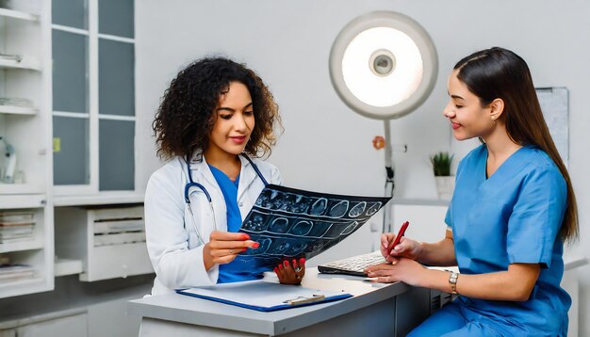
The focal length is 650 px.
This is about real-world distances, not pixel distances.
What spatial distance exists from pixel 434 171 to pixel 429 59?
0.60 m

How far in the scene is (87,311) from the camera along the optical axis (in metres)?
3.43

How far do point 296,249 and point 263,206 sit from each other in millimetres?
221

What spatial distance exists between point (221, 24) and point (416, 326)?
2377 millimetres

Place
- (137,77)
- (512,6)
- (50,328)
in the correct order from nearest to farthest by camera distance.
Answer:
(512,6), (50,328), (137,77)

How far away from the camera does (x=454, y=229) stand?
1.49m

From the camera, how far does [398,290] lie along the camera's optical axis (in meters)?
1.46

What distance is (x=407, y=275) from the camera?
1461 mm

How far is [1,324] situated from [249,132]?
2.05 meters

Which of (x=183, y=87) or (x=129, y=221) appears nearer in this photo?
(x=183, y=87)

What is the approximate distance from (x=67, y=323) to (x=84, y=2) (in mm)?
1714

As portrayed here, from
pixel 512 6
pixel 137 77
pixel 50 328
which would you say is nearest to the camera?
pixel 512 6

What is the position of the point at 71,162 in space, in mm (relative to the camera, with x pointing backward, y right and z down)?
(-3486, -1200, -33)

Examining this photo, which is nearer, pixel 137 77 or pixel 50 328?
pixel 50 328

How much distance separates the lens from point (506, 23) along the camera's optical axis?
272 cm

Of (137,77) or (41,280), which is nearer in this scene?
(41,280)

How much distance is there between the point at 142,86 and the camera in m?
3.80

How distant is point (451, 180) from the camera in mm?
2746

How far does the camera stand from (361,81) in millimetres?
2521

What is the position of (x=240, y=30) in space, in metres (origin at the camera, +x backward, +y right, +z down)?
(-3.52, -0.29, -0.75)

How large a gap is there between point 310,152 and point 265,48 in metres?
0.61

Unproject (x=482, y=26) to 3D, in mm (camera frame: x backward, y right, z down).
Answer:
(-2783, 800, -607)

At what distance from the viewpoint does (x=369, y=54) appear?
2.50m
